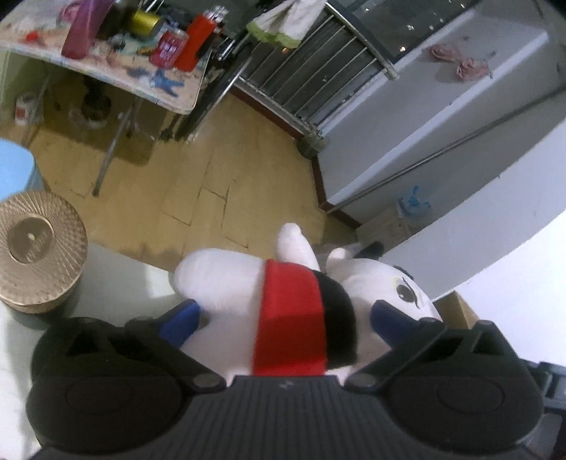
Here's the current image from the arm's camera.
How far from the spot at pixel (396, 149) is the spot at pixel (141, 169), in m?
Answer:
Estimated: 1.401m.
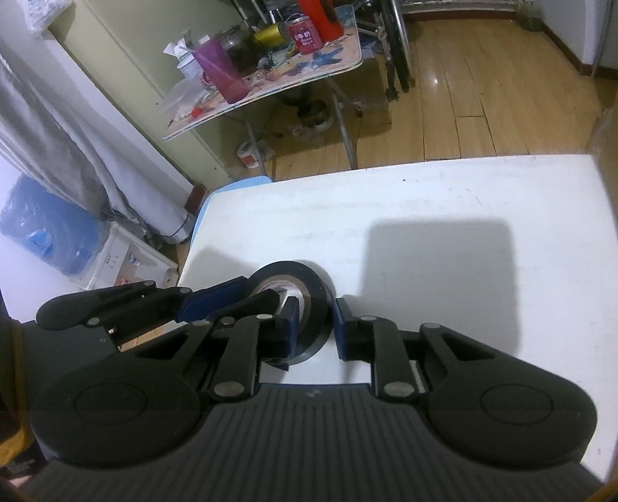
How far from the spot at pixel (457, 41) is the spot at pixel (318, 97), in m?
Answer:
Estimated: 0.958m.
